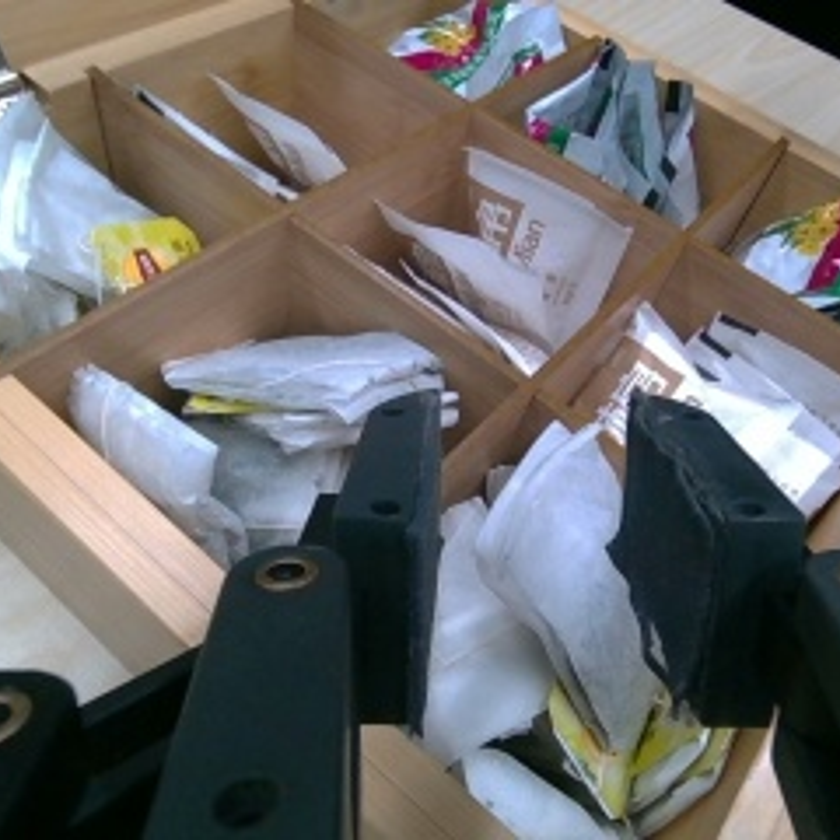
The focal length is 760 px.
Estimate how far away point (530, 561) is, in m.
0.13
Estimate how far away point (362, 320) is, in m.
0.17
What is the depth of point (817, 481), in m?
0.19
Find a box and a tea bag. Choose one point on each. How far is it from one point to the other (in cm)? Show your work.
Box: at (278, 281), depth ≈ 18.0 cm
Tea bag: at (159, 453), depth ≈ 13.2 cm
Gap in the image plane ≈ 4.0 cm
Depth gap = 18.0 - 13.2 = 4.8 cm
Distance = √(gap in the image plane² + depth gap²) = √(4.0² + 4.8²) = 6.2 cm
